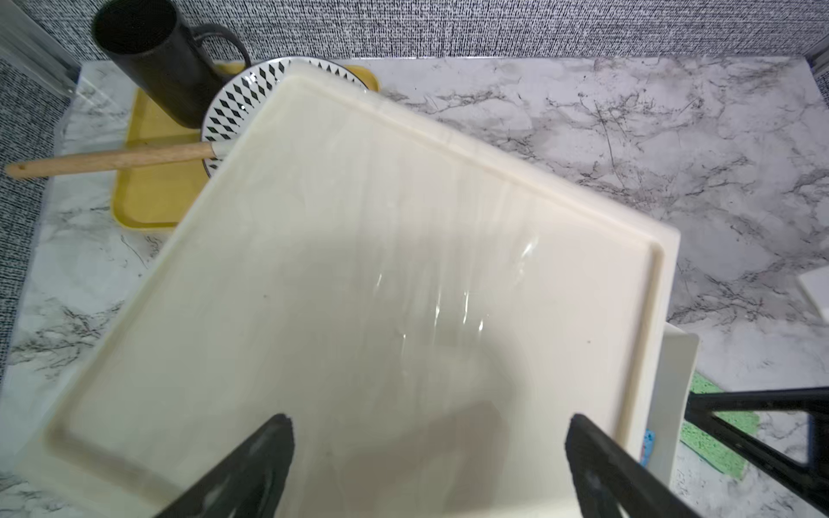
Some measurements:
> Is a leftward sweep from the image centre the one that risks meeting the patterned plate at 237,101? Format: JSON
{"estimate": "yes"}
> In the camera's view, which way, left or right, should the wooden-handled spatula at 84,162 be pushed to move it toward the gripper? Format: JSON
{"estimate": "right"}
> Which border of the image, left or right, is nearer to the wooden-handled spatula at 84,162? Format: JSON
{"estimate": "left"}
